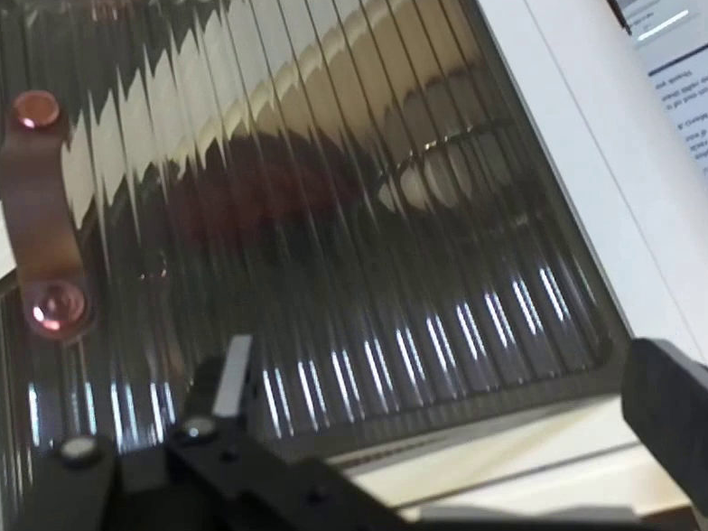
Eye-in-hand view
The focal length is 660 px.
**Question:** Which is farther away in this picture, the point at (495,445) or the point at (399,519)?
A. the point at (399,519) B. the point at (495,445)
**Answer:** B

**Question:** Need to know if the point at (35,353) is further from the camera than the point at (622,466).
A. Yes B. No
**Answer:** A

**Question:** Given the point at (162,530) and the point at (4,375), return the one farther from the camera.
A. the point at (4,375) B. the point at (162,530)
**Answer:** A

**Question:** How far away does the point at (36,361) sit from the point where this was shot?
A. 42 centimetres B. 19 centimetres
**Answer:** A

